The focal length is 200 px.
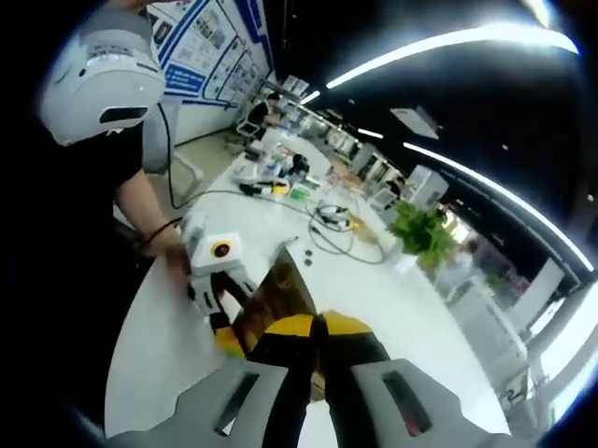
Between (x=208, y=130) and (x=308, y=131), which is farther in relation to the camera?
(x=308, y=131)

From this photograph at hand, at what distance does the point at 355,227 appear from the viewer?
0.947 m

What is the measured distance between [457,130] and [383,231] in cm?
306.5

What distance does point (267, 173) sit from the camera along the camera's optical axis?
0.812 meters

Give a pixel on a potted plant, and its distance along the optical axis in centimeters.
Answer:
(420, 233), 73.6 centimeters

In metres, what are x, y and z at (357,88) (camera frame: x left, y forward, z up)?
(-1.028, 3.806, 3.236)

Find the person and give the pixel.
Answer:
(107, 177)

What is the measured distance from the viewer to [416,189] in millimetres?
4525

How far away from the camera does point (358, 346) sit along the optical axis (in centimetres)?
7.6

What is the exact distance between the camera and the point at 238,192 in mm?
647

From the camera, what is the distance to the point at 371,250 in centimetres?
88.9

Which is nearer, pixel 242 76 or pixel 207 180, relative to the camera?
pixel 207 180

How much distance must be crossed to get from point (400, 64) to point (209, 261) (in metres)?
3.411

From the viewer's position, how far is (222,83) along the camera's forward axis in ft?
8.729

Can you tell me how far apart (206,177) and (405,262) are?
249.5 centimetres

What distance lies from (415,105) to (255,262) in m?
3.878

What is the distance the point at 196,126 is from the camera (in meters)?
2.786

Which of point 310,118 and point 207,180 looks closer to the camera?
point 207,180

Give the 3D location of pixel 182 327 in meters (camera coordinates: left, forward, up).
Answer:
(0.194, 0.217, -0.151)

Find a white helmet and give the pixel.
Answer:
(107, 79)
